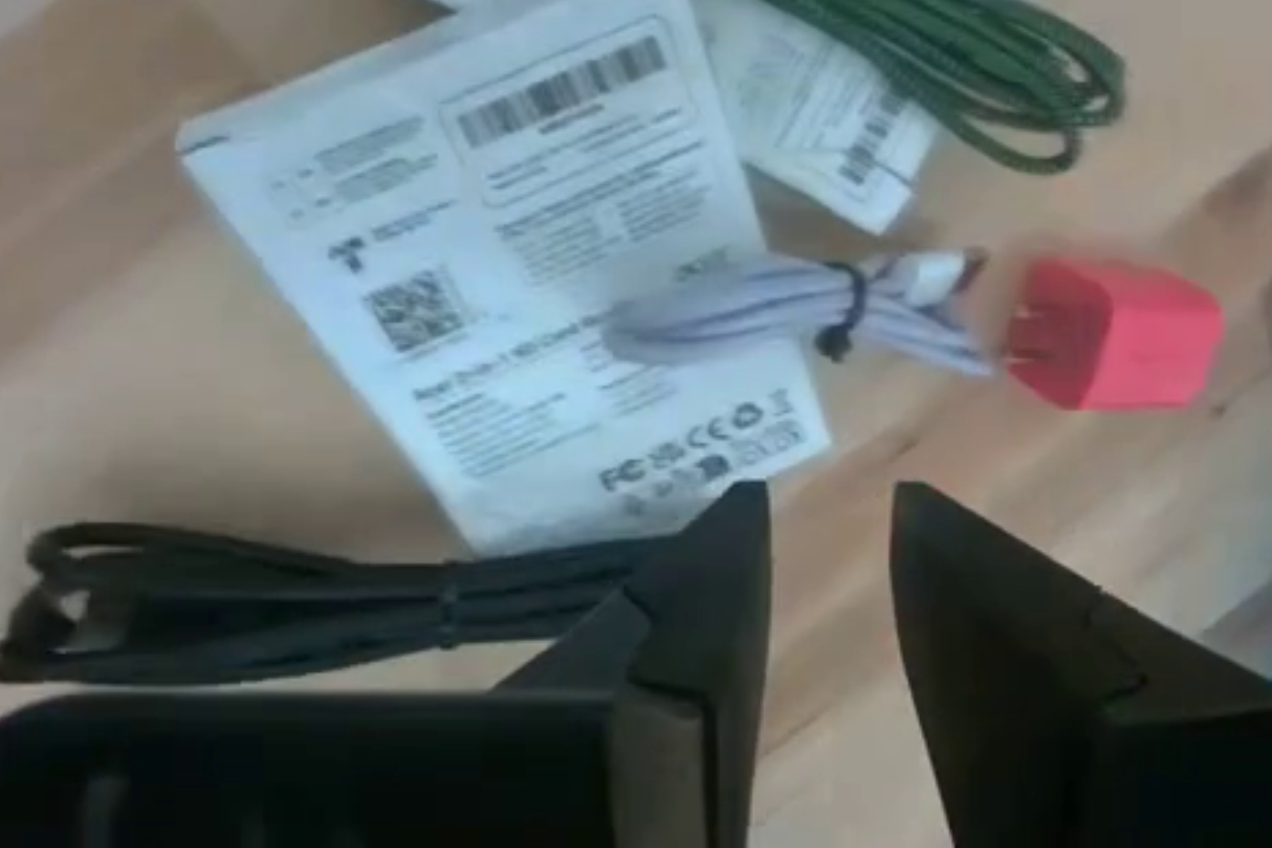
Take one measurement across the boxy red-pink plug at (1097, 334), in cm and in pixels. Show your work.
Real span ≈ 5.1 cm
Opposite edges: (1009, 322), (1214, 352)
Span in the image = √((1214 − 1009)² + (352 − 322)²) = 207 px
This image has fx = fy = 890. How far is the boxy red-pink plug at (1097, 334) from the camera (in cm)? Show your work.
Depth = focal length × real span / span in the image = 890 × 5.1 / 207 = 21.9 cm
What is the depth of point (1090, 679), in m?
0.061
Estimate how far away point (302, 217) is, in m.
0.145
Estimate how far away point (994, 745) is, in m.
0.073
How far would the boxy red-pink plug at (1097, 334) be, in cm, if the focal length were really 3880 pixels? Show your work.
Depth = focal length × real span / span in the image = 3880 × 5.1 / 207 = 95.6 cm
